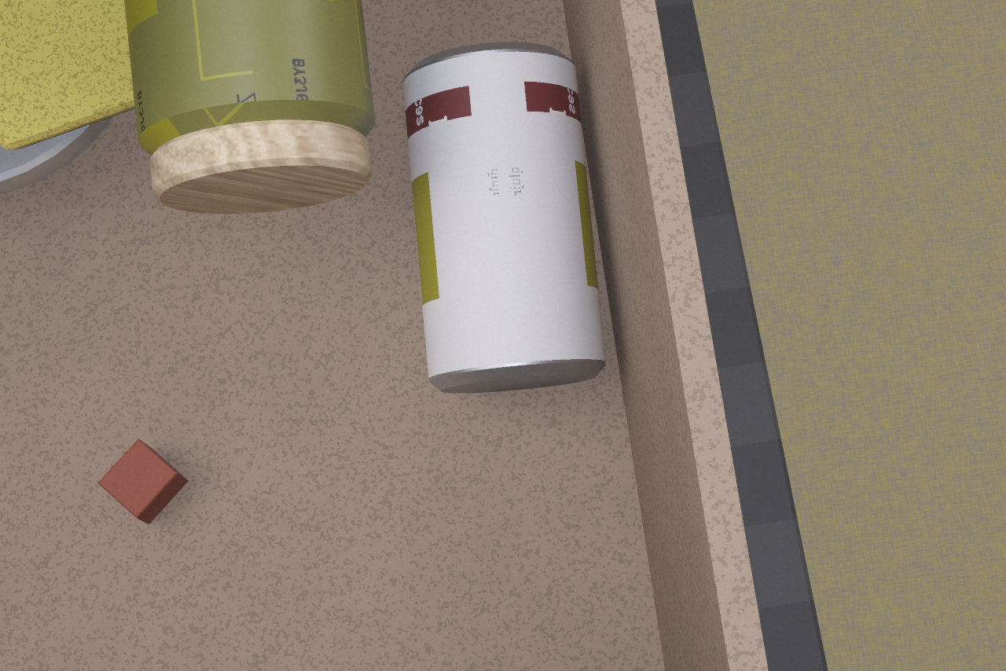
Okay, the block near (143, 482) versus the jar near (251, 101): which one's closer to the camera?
jar

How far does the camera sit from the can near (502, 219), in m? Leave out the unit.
0.533

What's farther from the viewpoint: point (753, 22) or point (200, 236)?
point (753, 22)

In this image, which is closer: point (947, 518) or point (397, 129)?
point (397, 129)

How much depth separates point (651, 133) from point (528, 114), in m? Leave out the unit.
0.100

